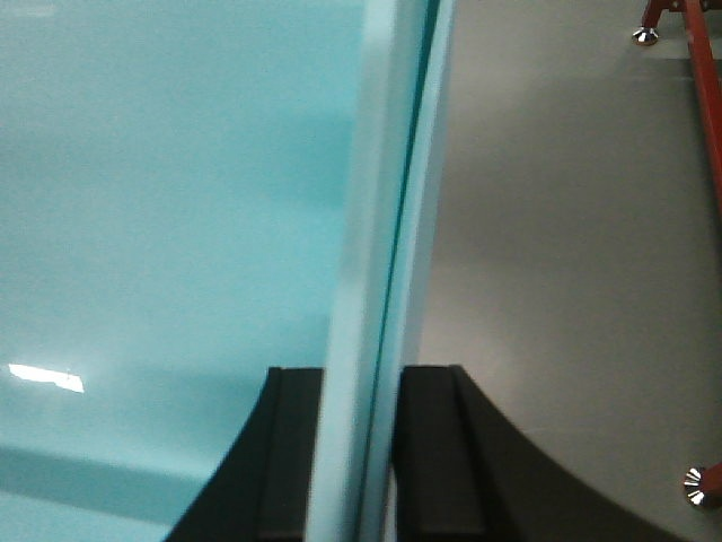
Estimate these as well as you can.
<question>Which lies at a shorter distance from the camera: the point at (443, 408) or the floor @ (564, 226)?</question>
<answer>The point at (443, 408)</answer>
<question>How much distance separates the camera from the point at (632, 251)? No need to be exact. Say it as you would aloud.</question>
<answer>One hundred thirty-nine centimetres</answer>
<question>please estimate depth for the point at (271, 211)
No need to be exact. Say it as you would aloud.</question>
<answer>Twenty-two centimetres</answer>
